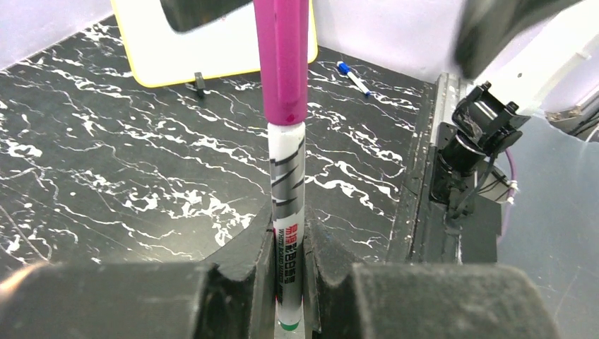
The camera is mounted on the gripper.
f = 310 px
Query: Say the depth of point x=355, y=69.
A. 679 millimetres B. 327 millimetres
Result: A. 679 millimetres
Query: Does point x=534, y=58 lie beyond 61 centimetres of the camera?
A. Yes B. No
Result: B. No
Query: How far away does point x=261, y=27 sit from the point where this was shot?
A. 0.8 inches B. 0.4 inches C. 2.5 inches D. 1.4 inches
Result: C. 2.5 inches
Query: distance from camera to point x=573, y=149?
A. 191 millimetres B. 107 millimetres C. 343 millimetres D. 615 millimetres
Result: D. 615 millimetres
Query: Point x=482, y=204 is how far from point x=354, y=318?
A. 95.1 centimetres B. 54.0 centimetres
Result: B. 54.0 centimetres
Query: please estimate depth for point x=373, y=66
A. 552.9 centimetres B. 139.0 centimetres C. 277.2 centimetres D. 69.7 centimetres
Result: D. 69.7 centimetres
